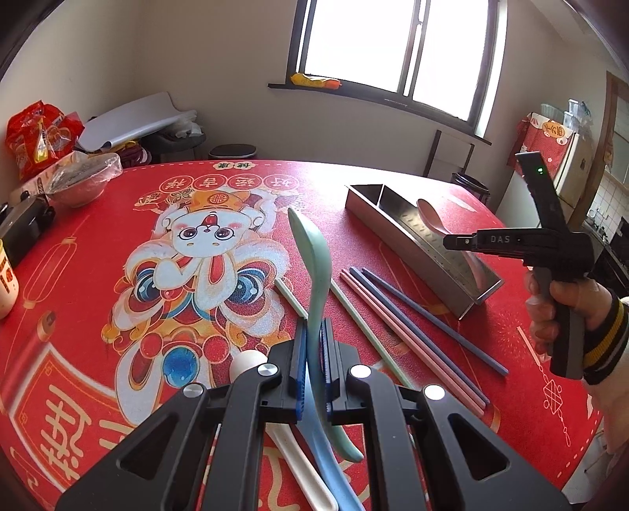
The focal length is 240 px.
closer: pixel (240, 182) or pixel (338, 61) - Pixel (240, 182).
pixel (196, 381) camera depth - 16.4cm.
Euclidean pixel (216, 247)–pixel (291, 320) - 14.3cm.
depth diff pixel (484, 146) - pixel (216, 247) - 101.6cm.
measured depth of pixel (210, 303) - 22.6cm.
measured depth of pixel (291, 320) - 22.7cm.
